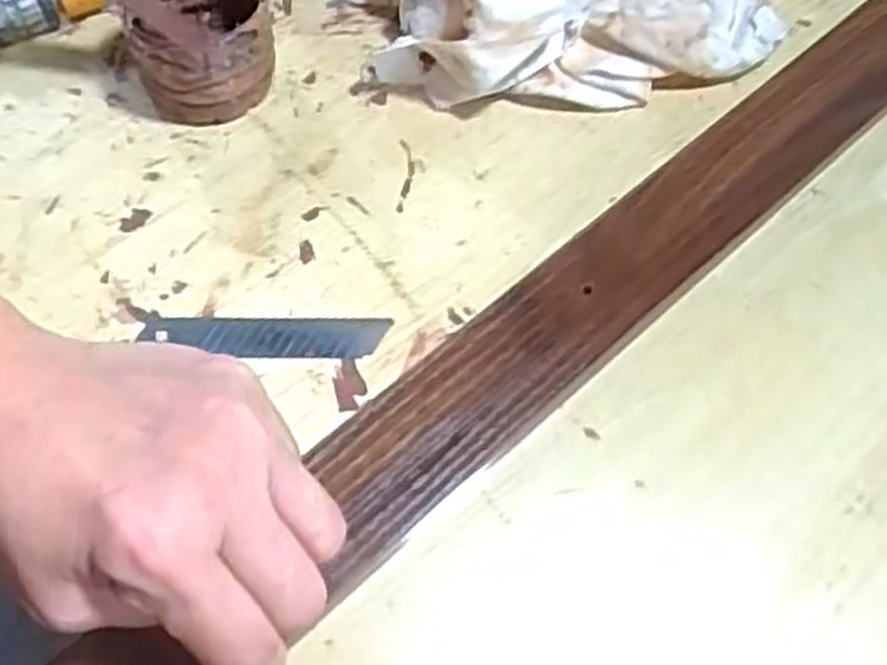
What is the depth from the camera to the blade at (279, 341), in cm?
37.0
